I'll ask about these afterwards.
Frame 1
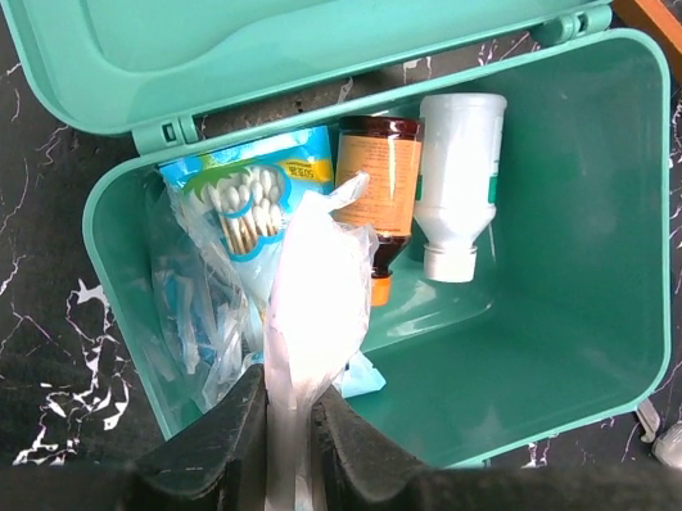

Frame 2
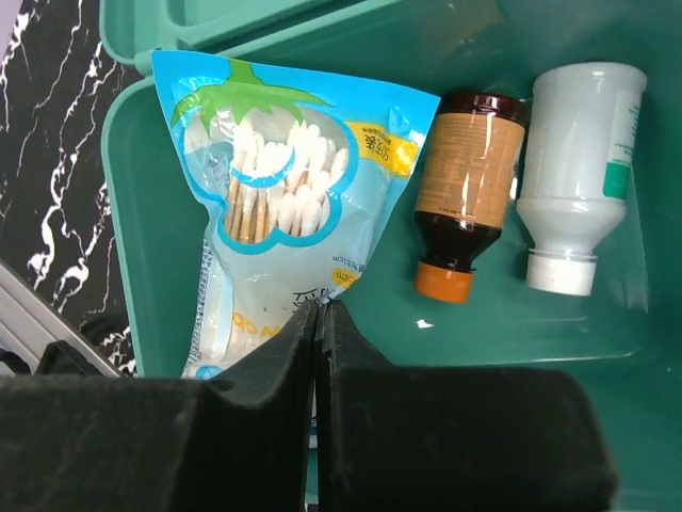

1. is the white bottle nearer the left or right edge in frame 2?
right
